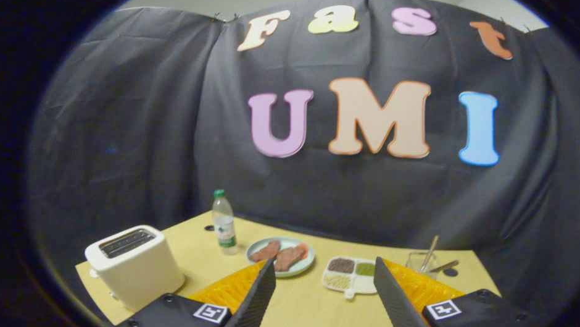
Input: Measure how far the white divided dish located at (350, 274) and pixel (221, 310) are from each other. No need to be exact. Answer in a sentence.
Output: The distance from the white divided dish located at (350, 274) to pixel (221, 310) is 48 cm.
Input: Relative to pixel (221, 310), how far back does the pale wooden table located at (304, 311) sit? No need to be exact. Answer in a sentence.
Output: The depth gap between pixel (221, 310) and the farther pale wooden table located at (304, 311) is 26 cm.
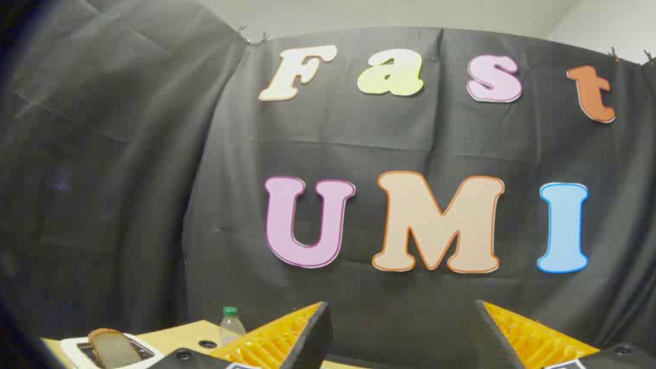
Input: Measure how far pixel (207, 117) and pixel (284, 311) are from each other. No need to be exact. Tell me briefly.
Output: The distance from pixel (207, 117) to pixel (284, 311) is 89 cm.
Input: Relative to pixel (284, 311), how far back does pixel (449, 15) sit? No need to be exact. Answer in a sentence.
Output: The depth gap between pixel (284, 311) and the farther pixel (449, 15) is 83 cm.
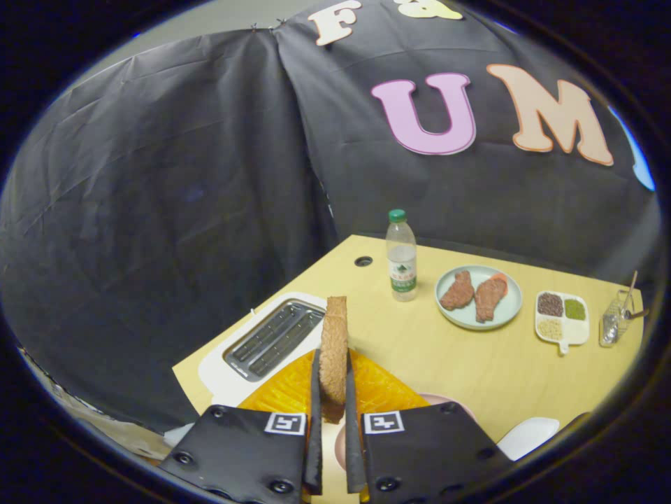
Input: Measure how far the pink plate located at (440, 399) and the wooden table located at (463, 364) are from each other. No need to be exact. Answer in a sentence.
Output: The distance from the pink plate located at (440, 399) to the wooden table located at (463, 364) is 9 cm.
Input: Relative to the pink plate located at (440, 399), how far back does the wooden table located at (463, 364) sit? No need to be exact. Answer in a sentence.
Output: The depth gap between the pink plate located at (440, 399) and the farther wooden table located at (463, 364) is 6 cm.
